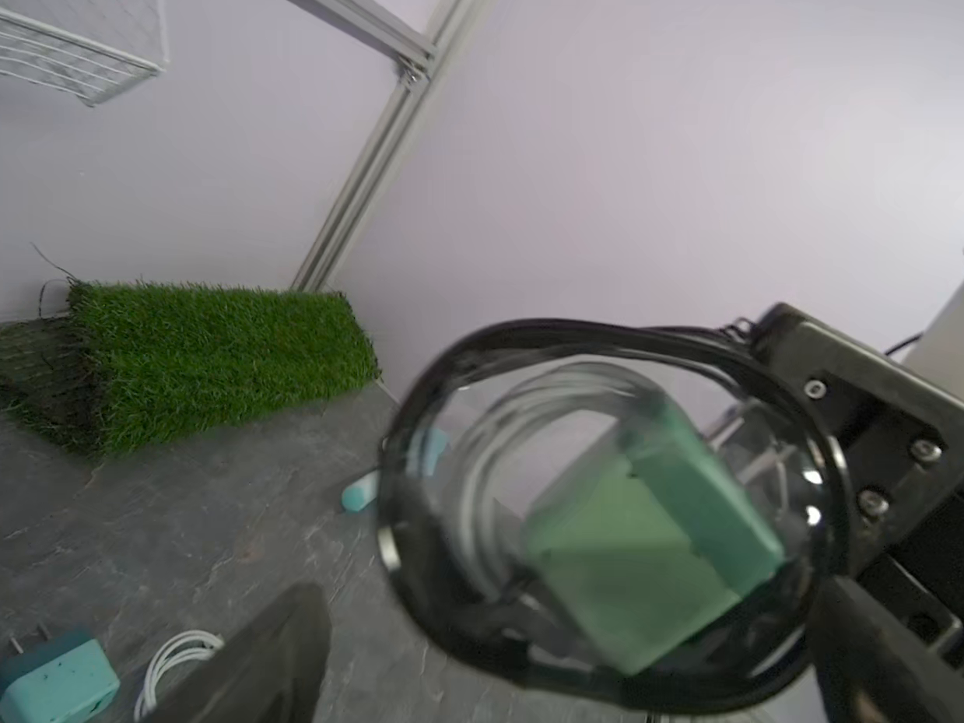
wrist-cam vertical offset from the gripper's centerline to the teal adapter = Down by 8.6 inches
